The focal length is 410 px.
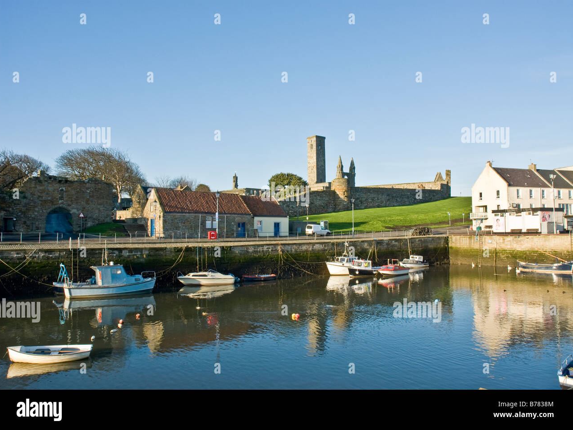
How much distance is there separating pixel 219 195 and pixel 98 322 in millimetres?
23969

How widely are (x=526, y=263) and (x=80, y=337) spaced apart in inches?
1459

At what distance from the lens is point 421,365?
14351mm

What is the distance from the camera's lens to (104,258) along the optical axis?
1109 inches

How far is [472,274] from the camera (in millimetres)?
37023

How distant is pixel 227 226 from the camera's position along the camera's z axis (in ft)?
136

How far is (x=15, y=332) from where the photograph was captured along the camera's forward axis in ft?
60.0

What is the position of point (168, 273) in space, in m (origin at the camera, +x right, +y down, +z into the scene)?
(-8.87, 4.38, 30.58)

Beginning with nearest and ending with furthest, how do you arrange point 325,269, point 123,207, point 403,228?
point 325,269 → point 403,228 → point 123,207

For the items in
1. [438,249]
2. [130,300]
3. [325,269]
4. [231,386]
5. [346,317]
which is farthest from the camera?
[438,249]

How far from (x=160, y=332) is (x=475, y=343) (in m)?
13.6

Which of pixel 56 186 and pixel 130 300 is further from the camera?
pixel 56 186

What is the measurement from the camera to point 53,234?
126 ft

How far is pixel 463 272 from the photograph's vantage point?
127ft

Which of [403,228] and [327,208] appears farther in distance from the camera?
[327,208]

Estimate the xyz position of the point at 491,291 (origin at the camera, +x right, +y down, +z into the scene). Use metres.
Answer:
(14.22, 5.30, 28.40)

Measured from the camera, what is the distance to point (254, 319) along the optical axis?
2090 centimetres

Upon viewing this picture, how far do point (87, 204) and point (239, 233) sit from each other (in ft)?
54.7

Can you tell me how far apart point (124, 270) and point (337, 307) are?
1421 centimetres

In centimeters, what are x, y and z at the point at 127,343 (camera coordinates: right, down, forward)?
(-656, 531, 1682)

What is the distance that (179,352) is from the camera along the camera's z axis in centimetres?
1579
